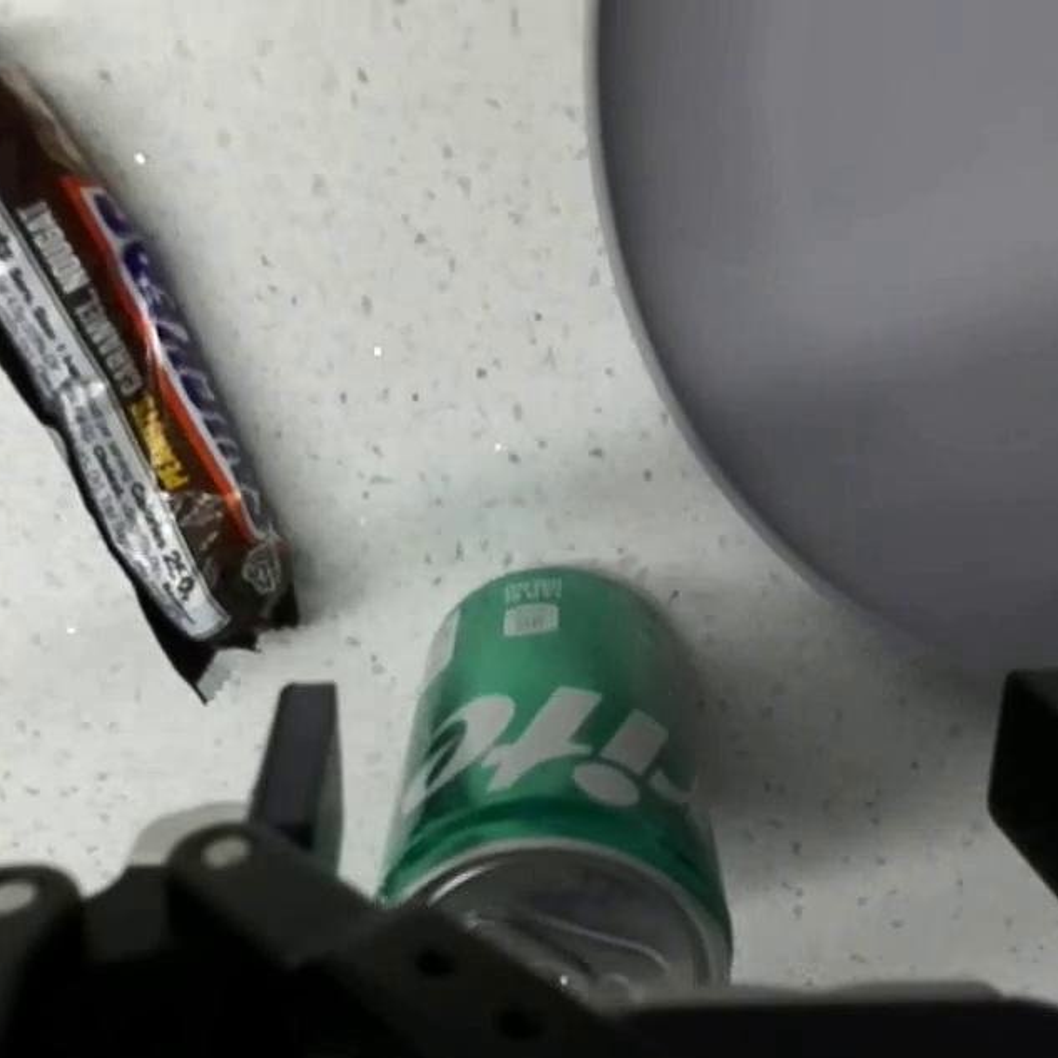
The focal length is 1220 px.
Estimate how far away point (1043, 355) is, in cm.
24.0
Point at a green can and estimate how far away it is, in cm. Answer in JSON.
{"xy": [550, 829], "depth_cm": 17.5}
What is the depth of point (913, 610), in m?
0.254
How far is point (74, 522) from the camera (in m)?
0.271
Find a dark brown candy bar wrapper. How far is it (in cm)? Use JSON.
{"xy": [61, 278], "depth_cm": 22.6}
